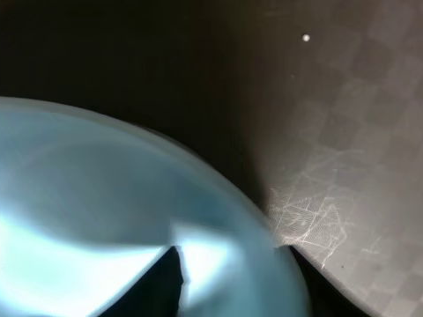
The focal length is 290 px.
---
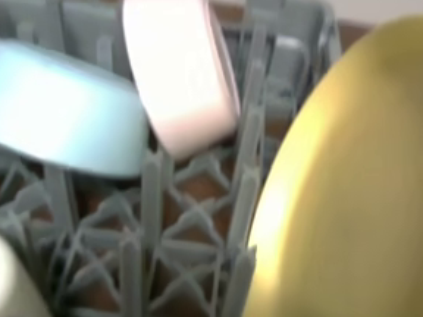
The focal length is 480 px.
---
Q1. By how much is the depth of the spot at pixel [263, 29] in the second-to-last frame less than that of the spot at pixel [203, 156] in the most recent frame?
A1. 28.0cm

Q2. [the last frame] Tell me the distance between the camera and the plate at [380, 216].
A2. 21.4cm

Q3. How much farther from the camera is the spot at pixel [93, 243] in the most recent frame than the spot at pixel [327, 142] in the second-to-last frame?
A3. 21.1cm

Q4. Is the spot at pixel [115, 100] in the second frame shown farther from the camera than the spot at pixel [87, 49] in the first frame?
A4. Yes

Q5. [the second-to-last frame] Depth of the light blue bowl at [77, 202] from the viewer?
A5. 10.0cm

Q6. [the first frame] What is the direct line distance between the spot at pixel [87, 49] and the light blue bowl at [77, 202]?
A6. 5.0cm

